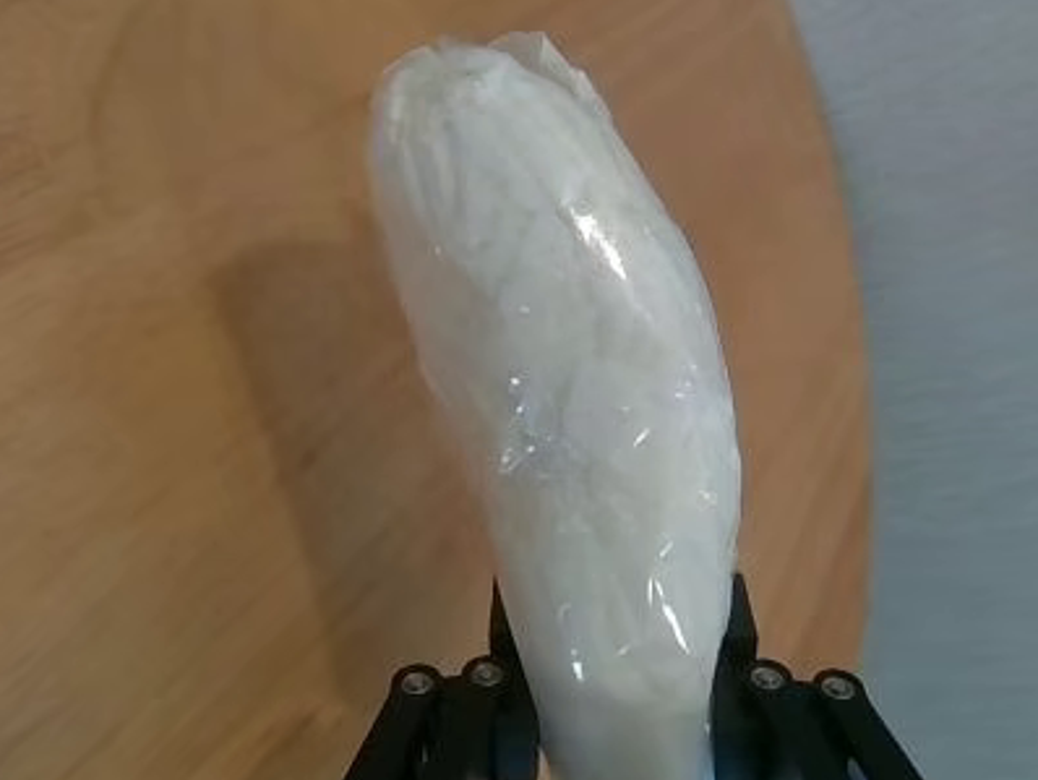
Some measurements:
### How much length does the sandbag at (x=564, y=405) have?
Roughly 4 in at its longest.

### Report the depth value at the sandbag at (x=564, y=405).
I'd estimate 5 in.

